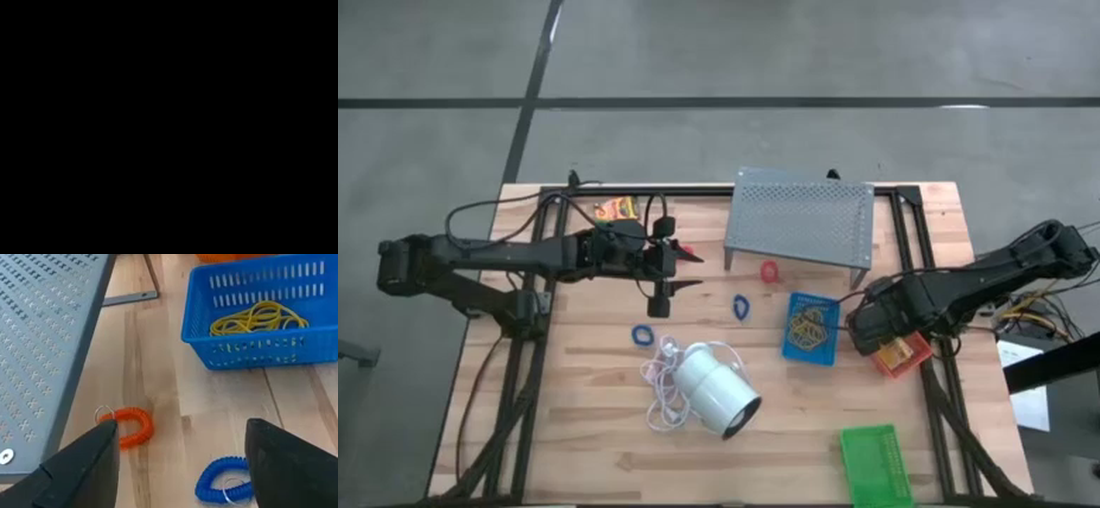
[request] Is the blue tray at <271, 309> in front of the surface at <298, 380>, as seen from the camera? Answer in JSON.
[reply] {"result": false}
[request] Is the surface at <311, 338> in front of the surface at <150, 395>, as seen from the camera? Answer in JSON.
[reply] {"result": true}
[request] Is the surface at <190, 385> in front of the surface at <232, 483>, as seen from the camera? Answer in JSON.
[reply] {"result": false}
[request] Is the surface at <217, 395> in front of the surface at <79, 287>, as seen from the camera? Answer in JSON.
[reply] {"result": false}
